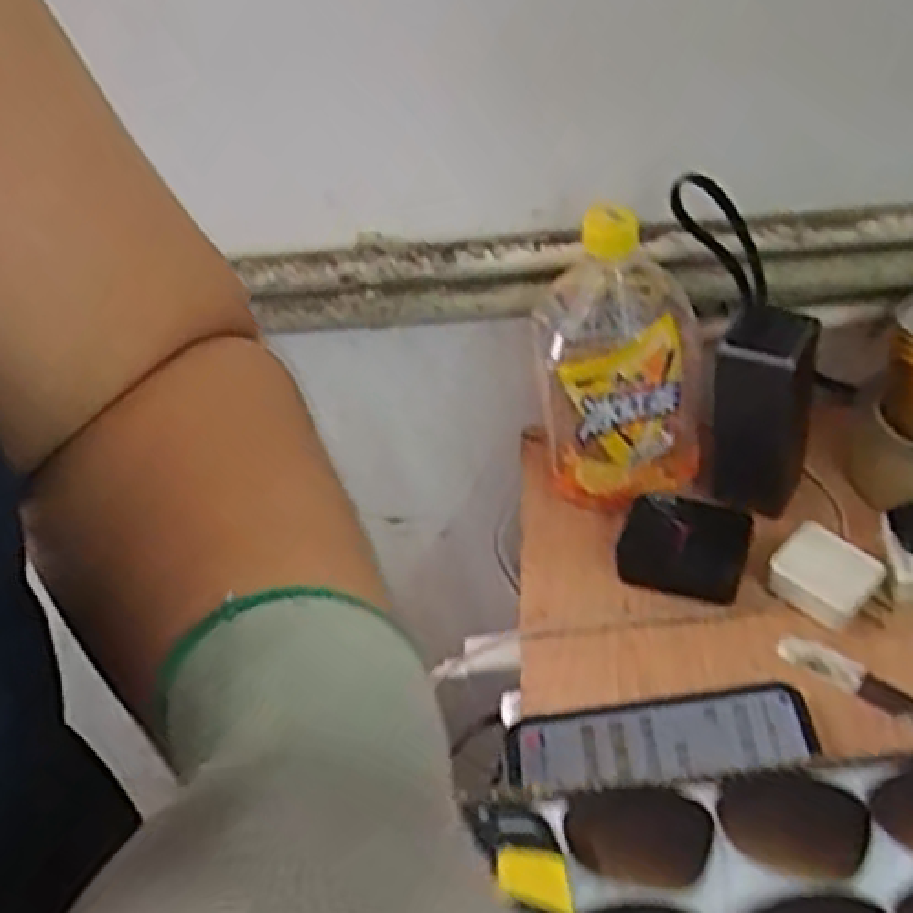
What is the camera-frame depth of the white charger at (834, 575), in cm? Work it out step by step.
Edge pixels: (778, 547), (868, 603)
True size across the view ≈ 6.2 cm
Size in pixels = √((868 − 778)² + (603 − 547)²) = 106 px
Focal length ≈ 1100 px
Depth = focal length × true size / size in pixels = 1100 × 6.2 / 106 = 64.3 cm
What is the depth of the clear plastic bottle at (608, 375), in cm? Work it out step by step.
Edge pixels: (598, 202), (633, 500)
True size across the view ≈ 18.2 cm
Size in pixels = √((633 − 598)² + (500 − 202)²) = 300 px
Depth = focal length × true size / size in pixels = 1100 × 18.2 / 300 = 66.7 cm
